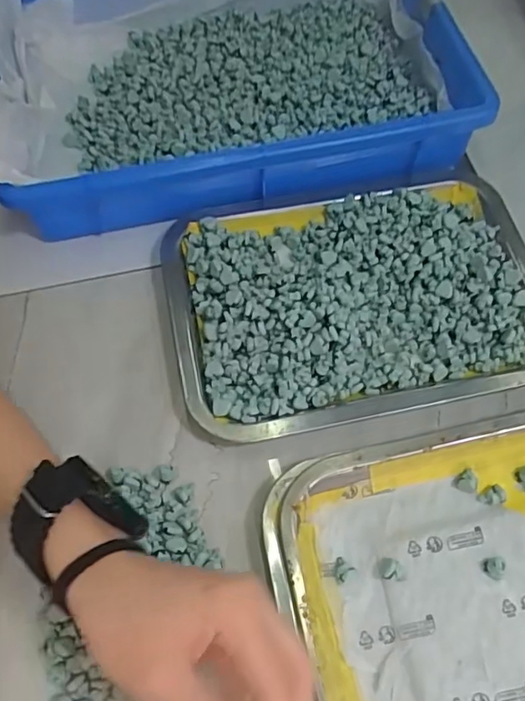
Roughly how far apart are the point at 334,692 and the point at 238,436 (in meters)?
0.157

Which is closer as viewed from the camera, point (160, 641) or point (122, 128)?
point (160, 641)

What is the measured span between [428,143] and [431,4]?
0.184 meters

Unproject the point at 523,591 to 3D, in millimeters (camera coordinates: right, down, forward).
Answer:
(152, 140, 307)

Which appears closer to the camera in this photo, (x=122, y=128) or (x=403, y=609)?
(x=403, y=609)

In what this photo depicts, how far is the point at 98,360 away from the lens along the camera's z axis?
41.4 centimetres

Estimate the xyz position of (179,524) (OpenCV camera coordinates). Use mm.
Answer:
(-51, 107, 339)

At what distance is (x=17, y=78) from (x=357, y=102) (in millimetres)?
292

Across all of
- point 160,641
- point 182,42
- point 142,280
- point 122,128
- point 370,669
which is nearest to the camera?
point 160,641

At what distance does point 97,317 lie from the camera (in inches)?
17.23

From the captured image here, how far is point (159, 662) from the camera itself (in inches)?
8.70

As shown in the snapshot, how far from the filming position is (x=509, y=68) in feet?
2.373

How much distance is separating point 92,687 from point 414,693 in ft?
0.576

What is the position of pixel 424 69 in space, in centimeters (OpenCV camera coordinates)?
(15.1, -25.4, 55.2)

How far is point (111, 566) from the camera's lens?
24.4 cm

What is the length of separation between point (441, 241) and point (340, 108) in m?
0.187

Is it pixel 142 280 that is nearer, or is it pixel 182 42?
pixel 142 280

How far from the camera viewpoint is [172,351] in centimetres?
41.6

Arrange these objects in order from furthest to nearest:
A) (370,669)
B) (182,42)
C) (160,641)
1. (182,42)
2. (370,669)
3. (160,641)

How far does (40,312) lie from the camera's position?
43.6cm

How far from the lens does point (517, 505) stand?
1.098 feet

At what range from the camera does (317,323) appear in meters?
0.394

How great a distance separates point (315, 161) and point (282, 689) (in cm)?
37.6
